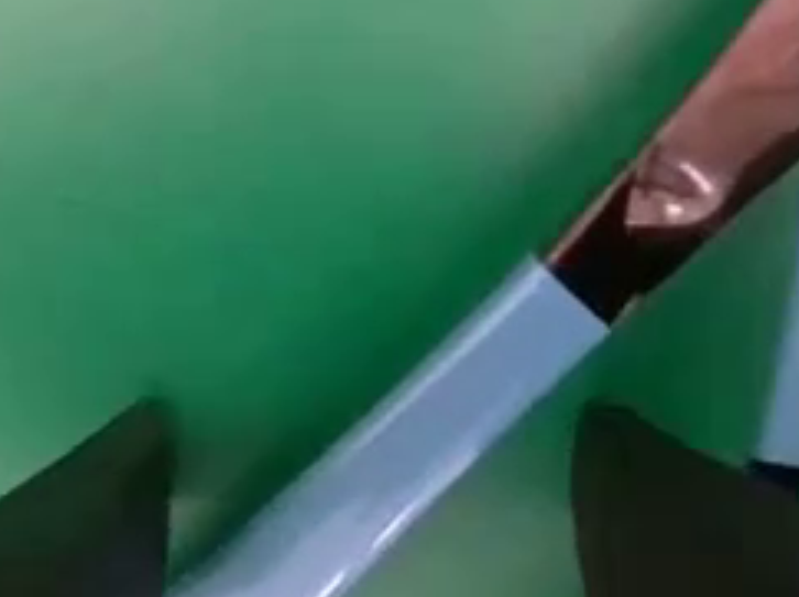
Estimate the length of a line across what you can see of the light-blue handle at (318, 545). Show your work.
Physical size ~ 1.0 cm
Edge pixels: (273, 503), (355, 579)
Size in the image = sqrt((355 - 273)**2 + (579 - 503)**2) = 112 px
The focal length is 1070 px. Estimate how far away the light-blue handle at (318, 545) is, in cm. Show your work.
Depth = focal length * physical size / size in the image = 1070 * 1.0 / 112 = 9.6 cm
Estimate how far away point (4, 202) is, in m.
0.10
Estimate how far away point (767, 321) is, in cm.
10.0
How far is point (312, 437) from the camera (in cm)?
10.4
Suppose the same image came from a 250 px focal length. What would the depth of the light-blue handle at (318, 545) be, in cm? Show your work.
Depth = focal length * physical size / size in the image = 250 * 1.0 / 112 = 2.2 cm
